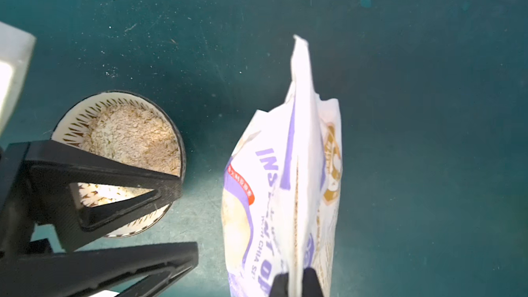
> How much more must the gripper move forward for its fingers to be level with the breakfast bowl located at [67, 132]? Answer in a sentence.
Depth-wise, along the approach, the breakfast bowl located at [67, 132] lies in front of the fingers by 14.4 centimetres.
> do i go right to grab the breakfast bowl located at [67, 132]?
No.
